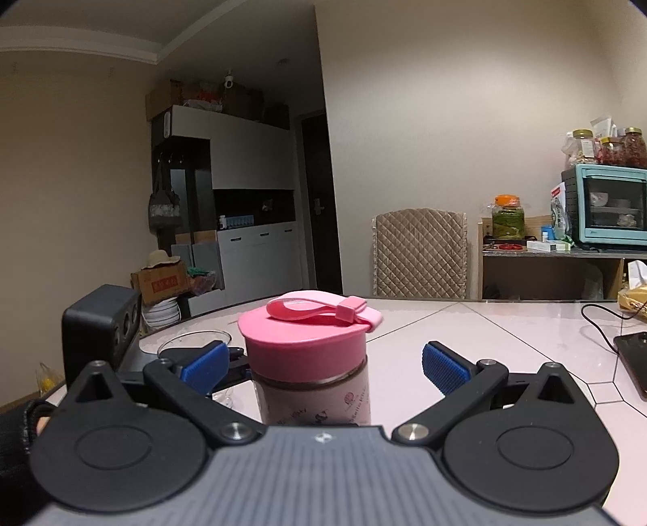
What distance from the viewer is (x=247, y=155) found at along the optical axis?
2.55 m

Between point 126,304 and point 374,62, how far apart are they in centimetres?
161.0

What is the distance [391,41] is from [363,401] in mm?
1648

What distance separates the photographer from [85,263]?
64.28 inches

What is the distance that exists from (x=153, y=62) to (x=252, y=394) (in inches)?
99.69

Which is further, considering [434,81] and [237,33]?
[237,33]

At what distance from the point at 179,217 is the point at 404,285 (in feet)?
6.19

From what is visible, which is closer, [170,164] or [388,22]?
[388,22]

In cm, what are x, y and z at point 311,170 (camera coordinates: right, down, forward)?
(-15.3, -113.1, 321.4)

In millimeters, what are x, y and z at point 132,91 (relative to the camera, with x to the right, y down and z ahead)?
(-1609, -1515, 1785)

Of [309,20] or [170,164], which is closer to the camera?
[309,20]

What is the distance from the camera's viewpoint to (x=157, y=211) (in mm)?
2079

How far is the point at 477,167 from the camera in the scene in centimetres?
115.5

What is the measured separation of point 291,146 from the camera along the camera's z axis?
10.197 feet

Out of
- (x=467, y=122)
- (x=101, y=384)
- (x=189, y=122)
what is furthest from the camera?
(x=189, y=122)

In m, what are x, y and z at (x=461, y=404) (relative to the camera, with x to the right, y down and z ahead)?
(0.034, 0.033, 0.064)

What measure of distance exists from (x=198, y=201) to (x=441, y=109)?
2.01 meters

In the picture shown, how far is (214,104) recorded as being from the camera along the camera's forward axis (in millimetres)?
2190

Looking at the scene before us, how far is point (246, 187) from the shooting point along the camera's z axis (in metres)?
2.58

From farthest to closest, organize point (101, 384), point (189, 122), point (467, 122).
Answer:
point (189, 122), point (467, 122), point (101, 384)

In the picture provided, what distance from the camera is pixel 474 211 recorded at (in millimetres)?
1201

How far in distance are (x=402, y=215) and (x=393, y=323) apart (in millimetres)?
815

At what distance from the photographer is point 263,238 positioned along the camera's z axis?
273.9 centimetres
